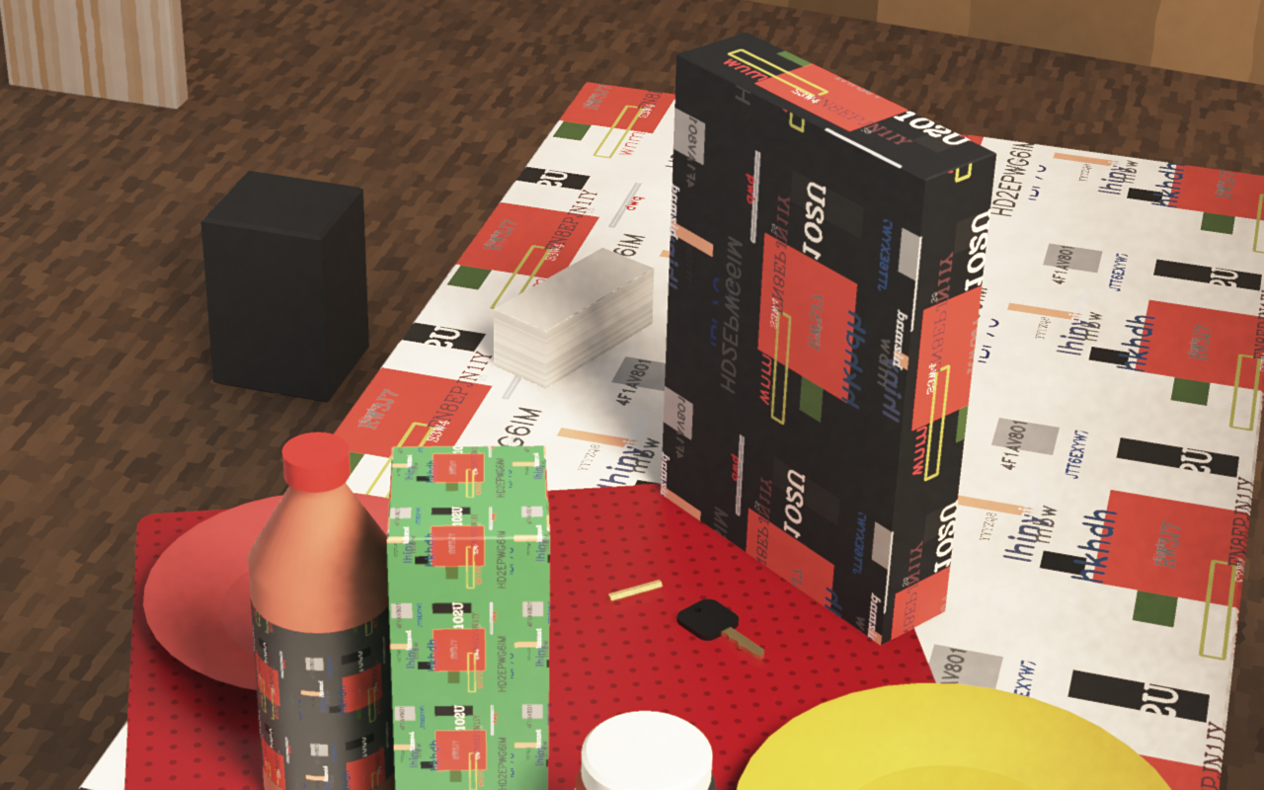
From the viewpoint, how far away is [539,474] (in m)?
1.10

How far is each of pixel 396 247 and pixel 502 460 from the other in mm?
1958

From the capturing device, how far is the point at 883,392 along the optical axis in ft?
4.08

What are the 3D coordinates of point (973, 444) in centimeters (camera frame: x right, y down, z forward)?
(20.7, 3.0, 148.9)

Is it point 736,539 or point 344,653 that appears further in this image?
point 736,539

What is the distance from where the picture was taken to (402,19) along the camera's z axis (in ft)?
11.97

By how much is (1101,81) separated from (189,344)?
56.05 inches

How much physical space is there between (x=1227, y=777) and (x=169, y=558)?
1.21 metres

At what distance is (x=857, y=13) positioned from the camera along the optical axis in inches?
145.13

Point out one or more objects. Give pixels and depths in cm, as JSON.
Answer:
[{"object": "block", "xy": [573, 317], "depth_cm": 152.8}]

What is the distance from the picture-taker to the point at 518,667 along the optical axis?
3.588 feet

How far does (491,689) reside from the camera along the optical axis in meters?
1.10

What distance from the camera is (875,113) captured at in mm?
1230

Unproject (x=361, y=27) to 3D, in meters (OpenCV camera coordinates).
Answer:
(-0.398, -0.543, 3.619)

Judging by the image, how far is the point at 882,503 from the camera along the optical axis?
127.3cm

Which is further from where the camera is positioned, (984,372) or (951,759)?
(984,372)

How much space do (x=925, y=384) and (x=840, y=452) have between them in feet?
0.23
